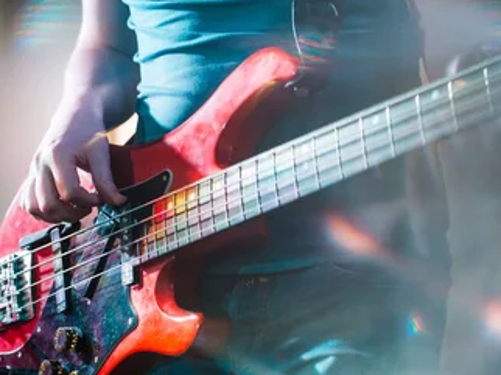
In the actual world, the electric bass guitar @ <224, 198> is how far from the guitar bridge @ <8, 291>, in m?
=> roughly 0.348 m
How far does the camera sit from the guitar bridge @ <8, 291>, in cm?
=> Estimated at 167.4 cm.
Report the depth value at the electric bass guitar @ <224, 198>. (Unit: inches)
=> The depth is 57.8 in.
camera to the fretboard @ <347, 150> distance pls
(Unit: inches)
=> I'd estimate 55.1 in.
